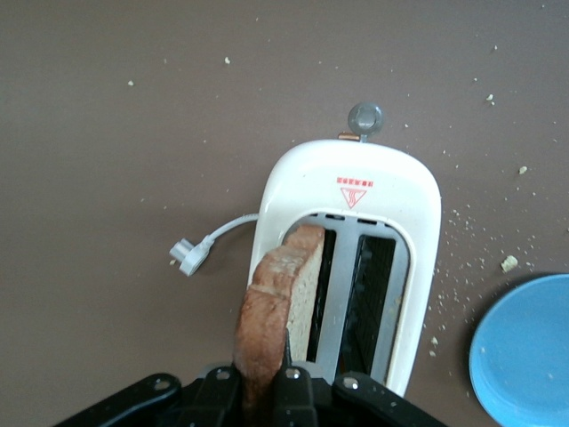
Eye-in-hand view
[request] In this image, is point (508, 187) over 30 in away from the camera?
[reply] Nope
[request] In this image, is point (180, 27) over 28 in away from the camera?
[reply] Nope
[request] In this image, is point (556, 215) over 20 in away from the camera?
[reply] Nope
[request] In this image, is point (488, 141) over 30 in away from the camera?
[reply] Nope
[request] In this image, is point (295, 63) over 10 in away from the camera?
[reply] Yep
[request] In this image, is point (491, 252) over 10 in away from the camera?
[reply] Yep
